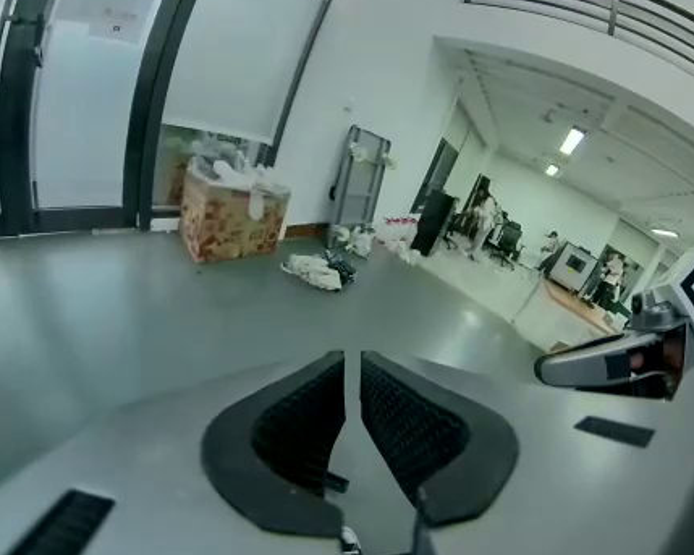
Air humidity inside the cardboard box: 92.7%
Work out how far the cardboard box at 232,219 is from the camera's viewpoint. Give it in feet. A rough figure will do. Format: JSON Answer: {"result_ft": 4}
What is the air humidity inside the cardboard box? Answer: The air humidity inside the cardboard box is 92.7%.
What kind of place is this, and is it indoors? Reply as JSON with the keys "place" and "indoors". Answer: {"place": "office or workshop", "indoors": true}
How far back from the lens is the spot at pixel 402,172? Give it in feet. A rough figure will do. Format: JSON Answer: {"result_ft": 9}
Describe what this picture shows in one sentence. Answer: A gripper with two dark fingers is in front of a grey floor, with a box of plastic waste and a metal frame by a white wall, and people and office chairs in a bright room beyond.
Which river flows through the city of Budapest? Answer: The Danube
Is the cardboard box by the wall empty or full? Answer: Full, with plastic piled on top
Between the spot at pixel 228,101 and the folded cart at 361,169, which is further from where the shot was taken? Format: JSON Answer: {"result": "folded cart at 361,169"}
